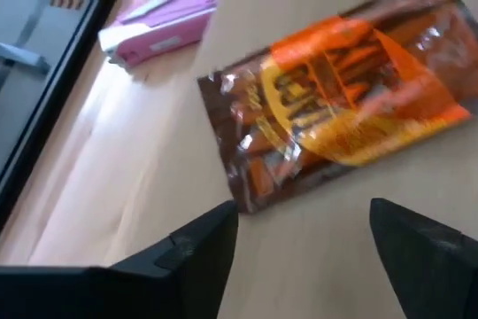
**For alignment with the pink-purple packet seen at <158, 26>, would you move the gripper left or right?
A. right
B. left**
B

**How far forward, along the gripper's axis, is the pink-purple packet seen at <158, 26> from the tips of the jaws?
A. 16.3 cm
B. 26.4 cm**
B

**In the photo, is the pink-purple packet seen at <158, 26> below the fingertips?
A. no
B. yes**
A

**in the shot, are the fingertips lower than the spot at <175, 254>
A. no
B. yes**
A

